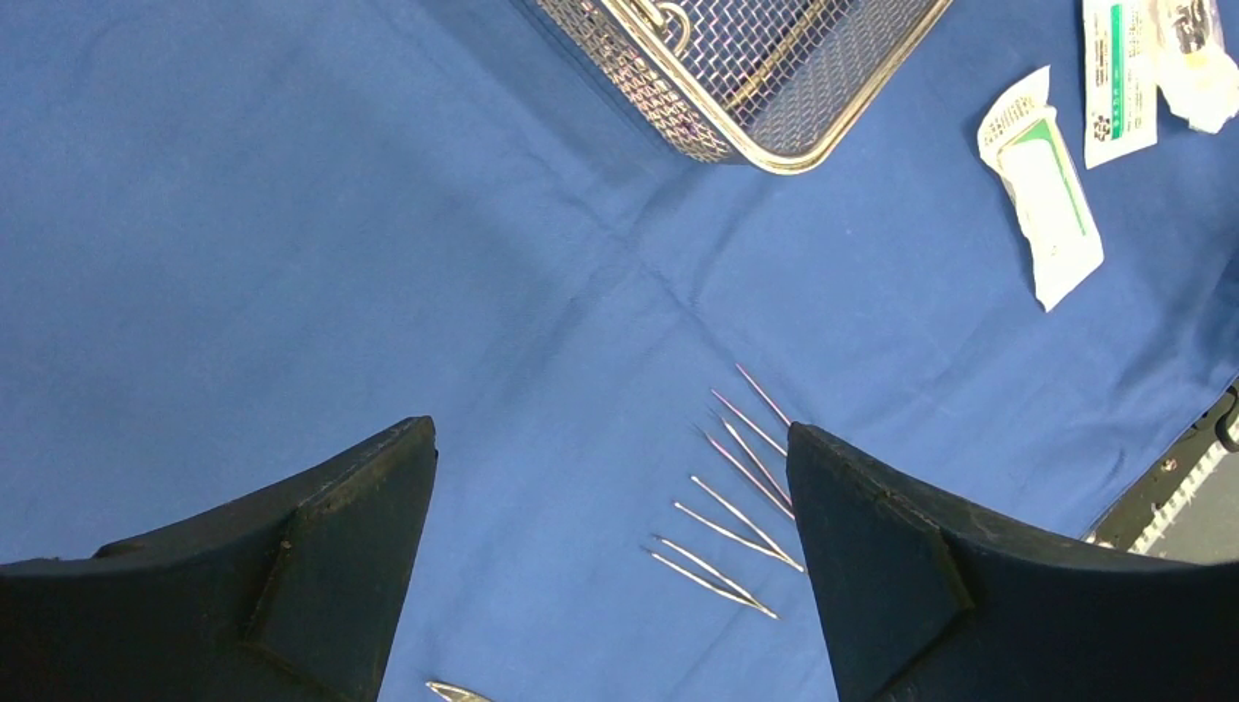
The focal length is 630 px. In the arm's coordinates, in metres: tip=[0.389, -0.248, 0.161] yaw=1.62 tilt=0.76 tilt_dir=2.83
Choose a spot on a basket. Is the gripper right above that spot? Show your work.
Basket: pixel (750, 76)
Where the gripper would land: (515, 344)
Error right in the picture ≈ 0.109 m
Error up in the picture ≈ 0.118 m
Picture right, in the arm's axes = (cos(yaw), sin(yaw)) = (cos(1.62), sin(1.62)) = (-0.049, 0.999)
Picture up, in the arm's axes = (-sin(yaw), cos(yaw)) = (-0.999, -0.049)
Move = error right × picture right + error up × picture up = 0.109 × (-0.049, 0.999) + 0.118 × (-0.999, -0.049) = (-0.123, 0.103) m
Goal = tip + move = (0.389, -0.248) + (-0.123, 0.103) = (0.266, -0.145) m
Length of the move = √((-0.123)² + 0.103²) = 0.160 m
Lined up (within 0.02 m)? 0.160 ≥ 0.02, so no
